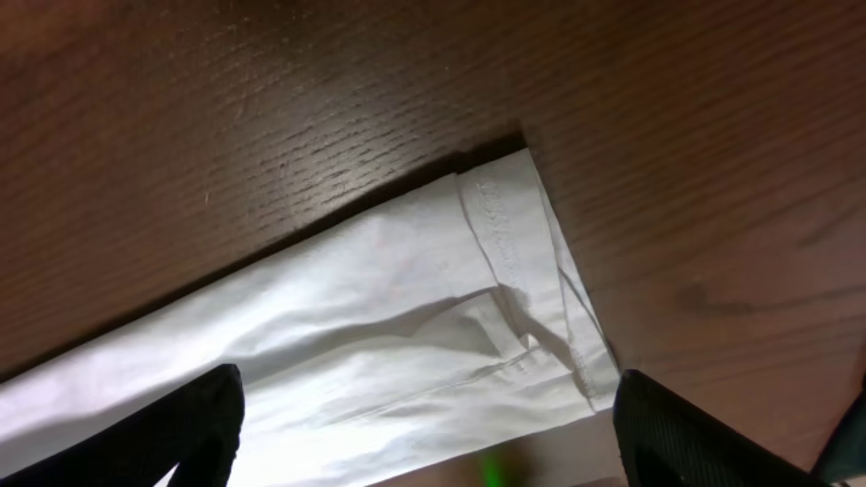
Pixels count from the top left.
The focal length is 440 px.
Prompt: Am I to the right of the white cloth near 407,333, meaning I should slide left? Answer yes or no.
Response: yes

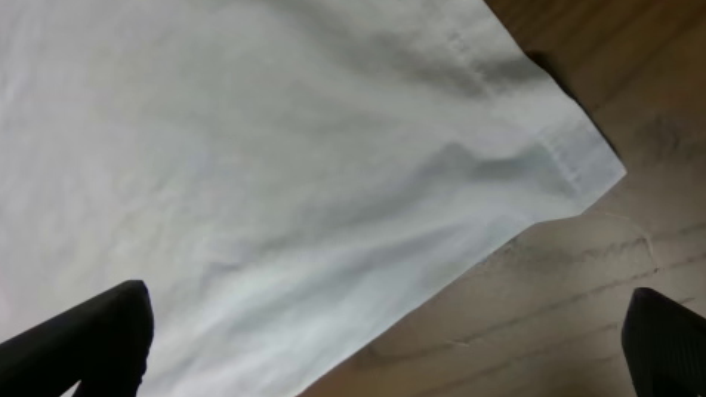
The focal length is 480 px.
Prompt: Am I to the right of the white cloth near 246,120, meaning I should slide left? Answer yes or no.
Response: yes

